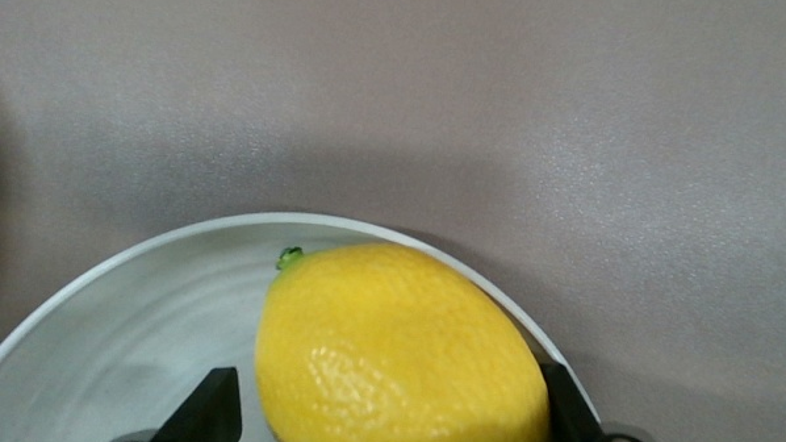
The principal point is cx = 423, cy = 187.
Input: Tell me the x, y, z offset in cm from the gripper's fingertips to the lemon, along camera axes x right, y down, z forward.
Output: 0.6, -1.5, -5.0
